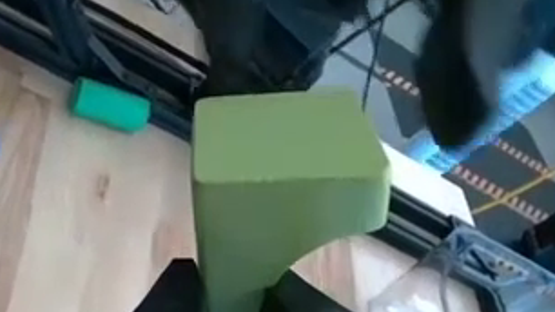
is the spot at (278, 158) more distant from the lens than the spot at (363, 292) No.
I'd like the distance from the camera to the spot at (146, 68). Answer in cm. 53.2
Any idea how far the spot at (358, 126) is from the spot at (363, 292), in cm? 49.1
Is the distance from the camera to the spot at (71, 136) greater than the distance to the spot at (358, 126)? Yes.
